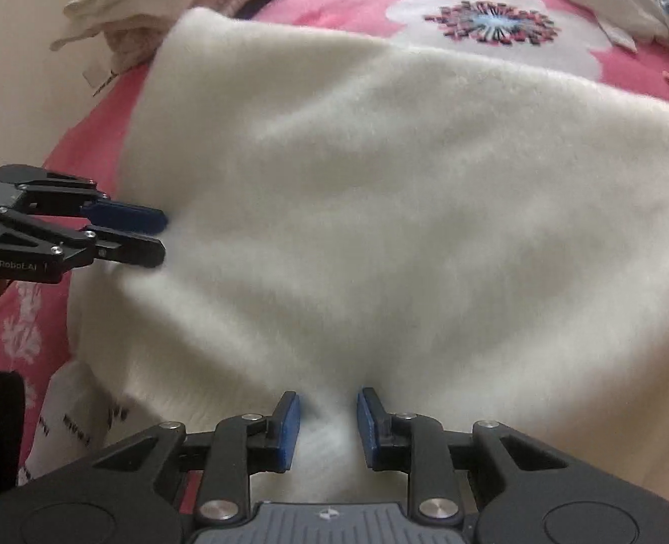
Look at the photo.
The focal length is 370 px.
From where the picture was taken, the surface at (80, 34) is about 0.331 metres away.
Of the pair the surface at (213, 369) and the surface at (326, 480), the one farther out is the surface at (213, 369).
The difference in camera distance, the surface at (176, 109) minus the surface at (550, 334), is 0.107 metres.
